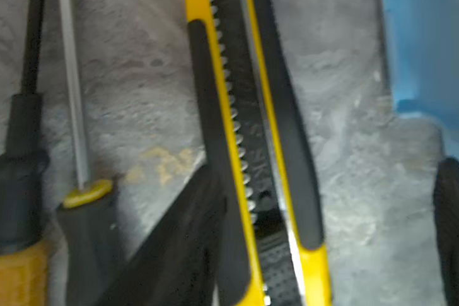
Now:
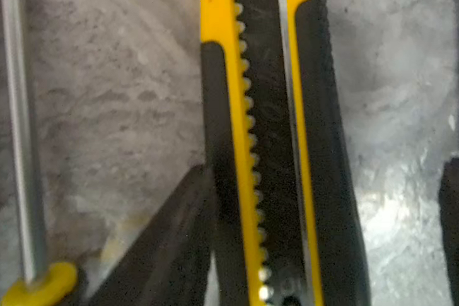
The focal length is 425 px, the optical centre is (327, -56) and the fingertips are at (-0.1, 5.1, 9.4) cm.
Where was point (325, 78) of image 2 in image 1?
[274, 40]
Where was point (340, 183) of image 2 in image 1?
[296, 120]
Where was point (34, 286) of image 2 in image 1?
[84, 189]
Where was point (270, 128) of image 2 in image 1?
[240, 76]
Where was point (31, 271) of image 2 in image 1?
[82, 179]
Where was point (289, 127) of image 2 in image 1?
[253, 75]
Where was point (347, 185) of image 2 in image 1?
[301, 122]
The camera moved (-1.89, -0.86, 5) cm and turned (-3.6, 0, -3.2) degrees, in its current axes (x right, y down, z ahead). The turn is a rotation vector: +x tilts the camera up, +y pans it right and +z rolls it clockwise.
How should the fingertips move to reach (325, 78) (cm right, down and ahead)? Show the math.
In image 1: (274, 40)
Lens distortion: small
With the camera's turn undone = (274, 40) rotated by (3.6, 0, 3.2) degrees = (270, 9)
Shift in y = 9 - 78 = -69 px
Pixels from centre = 9 - (-56) = 65 px
Depth = (focal length * move down - pixels from centre * move ahead) / shift = (425 * (-0.86) - 65 * 5) / (-69) = (-365.5 - 325) / (-69) = -690.5 / (-69) = 10.0 cm
Right of the camera: about -0.1 cm
Down from the camera: about 2.9 cm
Offset = (right, down, depth) - fingertips = (-0.1, 2.9, 10.0) - (-0.1, 5.1, 9.4) = (0.0, -2.2, 0.6) cm
Between the fingers? maybe
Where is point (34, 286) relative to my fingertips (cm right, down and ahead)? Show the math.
In image 1: (84, 189)
Lens distortion: small
With the camera's turn undone = (84, 189) rotated by (3.6, 0, 3.2) degrees = (80, 141)
Shift in y = 141 - 286 = -145 px
Pixels from centre = 141 - (-56) = 197 px
Depth = (focal length * move down - pixels from centre * move ahead) / shift = (425 * (-0.86) - 197 * 5) / (-145) = (-365.5 - 985) / (-145) = -1350.5 / (-145) = 9.3 cm
Right of the camera: about -6.5 cm
Down from the camera: about 7.0 cm
Offset = (right, down, depth) - fingertips = (-6.5, 7.0, 9.3) - (-0.1, 5.1, 9.4) = (-6.4, 1.9, -0.1) cm
Between the fingers? no
